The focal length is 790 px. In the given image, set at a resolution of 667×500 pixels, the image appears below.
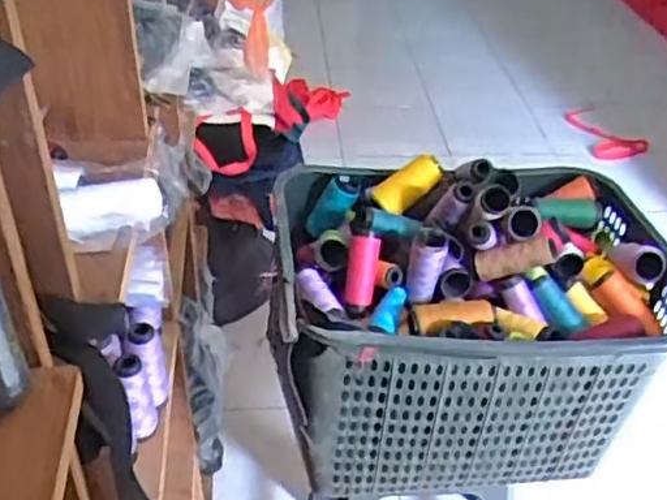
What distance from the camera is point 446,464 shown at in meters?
1.076

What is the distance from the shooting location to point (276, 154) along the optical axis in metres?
1.831

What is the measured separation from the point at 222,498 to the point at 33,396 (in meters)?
1.105

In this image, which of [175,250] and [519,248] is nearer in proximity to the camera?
[519,248]

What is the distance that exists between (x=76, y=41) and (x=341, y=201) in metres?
0.445

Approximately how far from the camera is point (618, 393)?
3.367 ft

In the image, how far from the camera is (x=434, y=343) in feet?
3.101

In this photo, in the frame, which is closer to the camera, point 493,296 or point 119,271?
point 119,271

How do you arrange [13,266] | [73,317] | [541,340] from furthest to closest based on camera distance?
[541,340]
[73,317]
[13,266]

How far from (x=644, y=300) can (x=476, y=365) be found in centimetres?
29.0

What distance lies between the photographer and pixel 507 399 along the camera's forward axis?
99.9 centimetres

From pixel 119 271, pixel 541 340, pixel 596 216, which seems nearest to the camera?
pixel 119 271

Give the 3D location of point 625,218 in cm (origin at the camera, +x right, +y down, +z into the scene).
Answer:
(45.0, -4.9, 119.4)

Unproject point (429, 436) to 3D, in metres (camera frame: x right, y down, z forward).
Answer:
(0.127, 0.249, 1.043)

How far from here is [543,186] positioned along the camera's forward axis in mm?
1260

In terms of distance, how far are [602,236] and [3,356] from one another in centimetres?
91.8

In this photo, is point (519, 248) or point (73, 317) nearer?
point (73, 317)

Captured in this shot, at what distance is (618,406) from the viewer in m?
1.046

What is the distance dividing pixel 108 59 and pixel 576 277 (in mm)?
675

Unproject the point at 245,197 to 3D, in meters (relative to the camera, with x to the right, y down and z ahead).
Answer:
(-0.205, -0.123, 1.855)

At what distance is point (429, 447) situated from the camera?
1.056 m

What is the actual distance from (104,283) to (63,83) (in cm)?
30.6

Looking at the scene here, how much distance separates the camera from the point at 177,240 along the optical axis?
4.495 ft
